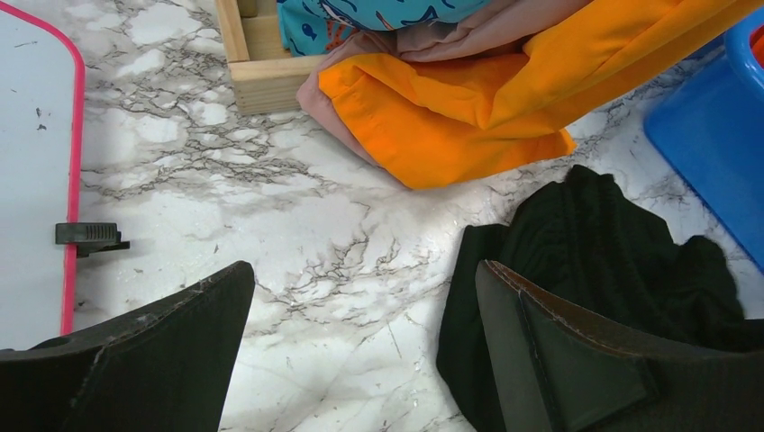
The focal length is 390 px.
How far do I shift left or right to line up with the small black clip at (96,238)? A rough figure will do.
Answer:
For the small black clip at (96,238): 17 cm left.
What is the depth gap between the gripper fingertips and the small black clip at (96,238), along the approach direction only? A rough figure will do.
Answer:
Approx. 7 cm.
